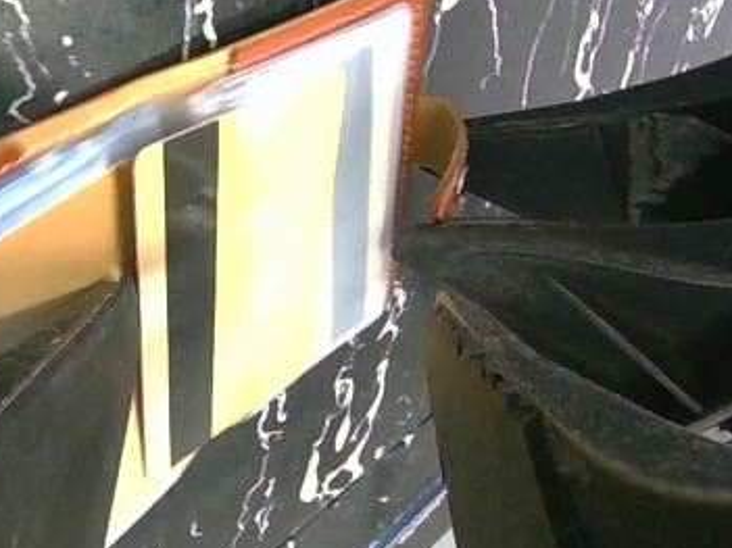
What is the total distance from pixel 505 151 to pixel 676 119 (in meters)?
0.043

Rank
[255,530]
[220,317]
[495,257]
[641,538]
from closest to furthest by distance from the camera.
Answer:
1. [641,538]
2. [220,317]
3. [495,257]
4. [255,530]

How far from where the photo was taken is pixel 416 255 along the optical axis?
0.205 meters

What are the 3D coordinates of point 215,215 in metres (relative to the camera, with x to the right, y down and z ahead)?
(-0.030, -0.012, 0.160)

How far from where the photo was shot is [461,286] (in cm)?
20.8

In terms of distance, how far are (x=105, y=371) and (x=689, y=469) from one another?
83 mm

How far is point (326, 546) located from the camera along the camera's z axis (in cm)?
33.2

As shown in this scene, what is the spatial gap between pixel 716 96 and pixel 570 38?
0.100 metres

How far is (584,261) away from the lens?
0.190 meters

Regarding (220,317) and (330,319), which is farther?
(330,319)

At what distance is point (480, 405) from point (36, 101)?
0.265 ft

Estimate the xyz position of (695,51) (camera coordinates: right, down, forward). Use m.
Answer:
(0.174, -0.119, 0.440)

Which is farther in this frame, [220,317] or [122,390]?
[220,317]

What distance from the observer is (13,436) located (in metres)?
0.084

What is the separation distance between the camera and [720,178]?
0.705ft

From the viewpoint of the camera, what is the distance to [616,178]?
0.221 meters

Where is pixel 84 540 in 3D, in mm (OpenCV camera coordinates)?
(-39, 37, 114)

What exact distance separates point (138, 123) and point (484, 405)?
7.4cm

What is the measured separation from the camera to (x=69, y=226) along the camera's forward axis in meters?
0.132

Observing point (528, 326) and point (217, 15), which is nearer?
point (217, 15)

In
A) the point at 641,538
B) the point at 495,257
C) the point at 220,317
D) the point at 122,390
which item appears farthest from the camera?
the point at 495,257

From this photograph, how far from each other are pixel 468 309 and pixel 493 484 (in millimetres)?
36

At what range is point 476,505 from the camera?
0.375 ft
